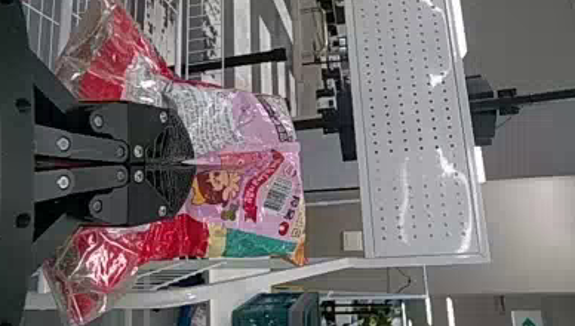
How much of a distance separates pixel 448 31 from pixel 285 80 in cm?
551.6

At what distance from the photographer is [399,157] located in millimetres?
539

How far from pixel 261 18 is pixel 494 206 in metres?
3.917

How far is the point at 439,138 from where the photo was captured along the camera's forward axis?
0.528m

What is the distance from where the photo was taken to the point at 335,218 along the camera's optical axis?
7.058 feet

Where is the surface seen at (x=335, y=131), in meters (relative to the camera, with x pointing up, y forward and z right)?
(0.149, 1.499, 0.227)

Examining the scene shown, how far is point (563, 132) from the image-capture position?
216.6cm

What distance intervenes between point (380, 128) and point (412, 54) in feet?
0.495

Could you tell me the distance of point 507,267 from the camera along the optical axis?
73.69 inches

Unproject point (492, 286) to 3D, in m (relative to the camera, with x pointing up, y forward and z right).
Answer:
(-0.751, 1.880, 1.245)

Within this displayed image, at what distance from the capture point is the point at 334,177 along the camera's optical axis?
2.222 m

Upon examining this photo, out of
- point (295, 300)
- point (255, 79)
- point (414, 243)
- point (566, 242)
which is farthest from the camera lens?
point (255, 79)

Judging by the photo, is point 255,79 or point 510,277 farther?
point 255,79

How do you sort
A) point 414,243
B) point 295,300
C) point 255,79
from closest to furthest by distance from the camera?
point 414,243, point 295,300, point 255,79

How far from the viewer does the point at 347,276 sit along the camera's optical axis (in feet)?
6.800

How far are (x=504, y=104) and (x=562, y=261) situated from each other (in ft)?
3.904

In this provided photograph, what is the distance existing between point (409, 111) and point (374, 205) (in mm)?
173

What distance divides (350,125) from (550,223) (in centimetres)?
144.8

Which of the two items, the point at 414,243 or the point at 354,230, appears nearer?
the point at 414,243

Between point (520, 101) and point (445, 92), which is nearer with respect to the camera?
point (445, 92)

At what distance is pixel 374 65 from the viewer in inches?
22.74

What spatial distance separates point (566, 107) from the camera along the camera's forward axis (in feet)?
7.021

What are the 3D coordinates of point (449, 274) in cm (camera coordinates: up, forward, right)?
(-69.5, 194.4, 100.9)
